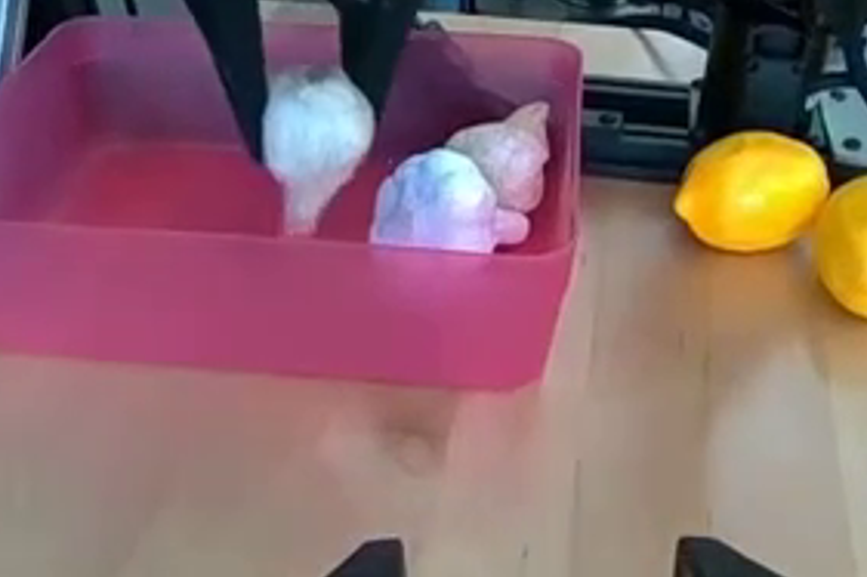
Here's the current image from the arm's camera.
Query: Is the whitish garlic bulb @ (313, 115) or the yellow lemon @ (754, 180) longer in real life?
Result: yellow lemon
Query: Moving the yellow lemon @ (754, 180) toward the pink-red plastic tray @ (121, 269): is that a move to the left or to the right in this view?
Result: left
Query: To bring the yellow lemon @ (754, 180) to the whitish garlic bulb @ (313, 115), is the motion to the right or to the left in the image?
Result: left
Query: In image coordinates, must the whitish garlic bulb @ (313, 115) move up or down to reach the pink-red plastic tray @ (121, 269)?
Result: down
